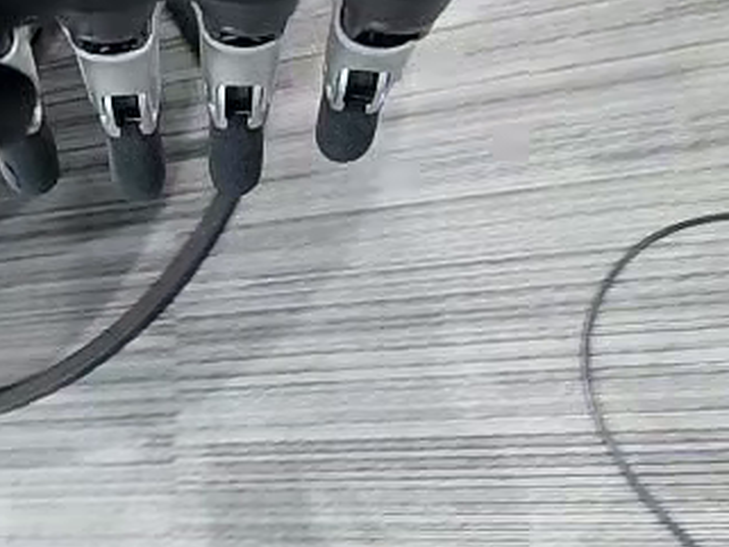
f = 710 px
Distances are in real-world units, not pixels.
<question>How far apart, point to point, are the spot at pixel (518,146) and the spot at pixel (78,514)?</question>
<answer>46 cm.</answer>
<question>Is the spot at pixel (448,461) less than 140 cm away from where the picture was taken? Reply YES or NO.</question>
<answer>YES.</answer>
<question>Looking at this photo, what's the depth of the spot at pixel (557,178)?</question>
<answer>60 cm.</answer>
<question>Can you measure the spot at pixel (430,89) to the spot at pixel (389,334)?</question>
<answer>20 cm.</answer>
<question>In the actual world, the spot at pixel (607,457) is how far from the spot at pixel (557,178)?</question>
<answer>21 cm.</answer>
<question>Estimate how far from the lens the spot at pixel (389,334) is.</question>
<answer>58 cm.</answer>
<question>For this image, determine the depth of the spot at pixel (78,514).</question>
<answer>57 cm.</answer>
